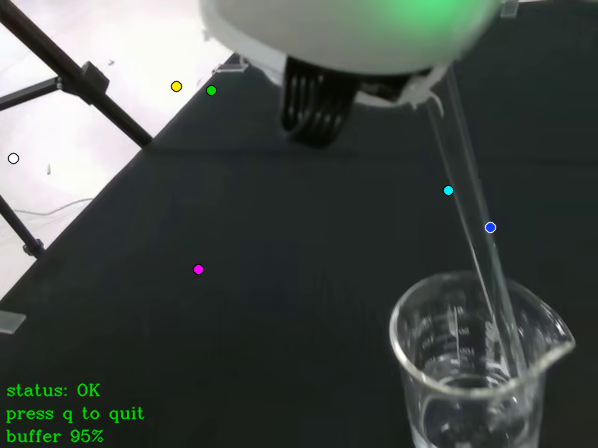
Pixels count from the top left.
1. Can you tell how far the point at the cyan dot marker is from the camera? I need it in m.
0.47 meters
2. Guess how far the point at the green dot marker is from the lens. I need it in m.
0.70 meters
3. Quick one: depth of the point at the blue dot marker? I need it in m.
0.42 meters
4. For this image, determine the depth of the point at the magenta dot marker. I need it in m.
0.46 meters
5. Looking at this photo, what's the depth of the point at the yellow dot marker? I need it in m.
2.43 meters
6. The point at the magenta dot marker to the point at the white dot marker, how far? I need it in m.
2.08 meters
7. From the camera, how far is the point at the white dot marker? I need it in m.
2.24 meters
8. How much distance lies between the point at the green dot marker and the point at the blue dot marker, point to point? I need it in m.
0.41 meters
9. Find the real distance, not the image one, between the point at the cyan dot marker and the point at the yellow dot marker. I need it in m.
2.14 meters
